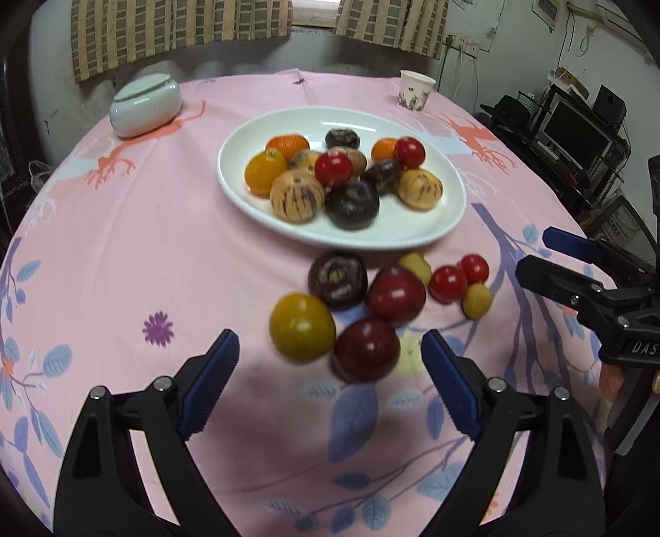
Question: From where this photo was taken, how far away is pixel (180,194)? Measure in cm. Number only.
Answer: 21.9

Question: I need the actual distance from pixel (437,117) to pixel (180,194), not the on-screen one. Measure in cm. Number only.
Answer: 49.3

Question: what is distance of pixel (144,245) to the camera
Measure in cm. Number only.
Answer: 18.0

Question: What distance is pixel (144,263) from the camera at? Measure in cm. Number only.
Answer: 17.1

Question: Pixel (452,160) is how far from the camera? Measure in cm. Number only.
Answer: 33.2

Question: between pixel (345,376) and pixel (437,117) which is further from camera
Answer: pixel (437,117)

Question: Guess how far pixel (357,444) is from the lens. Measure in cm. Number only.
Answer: 12.5

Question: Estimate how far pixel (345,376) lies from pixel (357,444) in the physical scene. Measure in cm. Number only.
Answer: 4.5

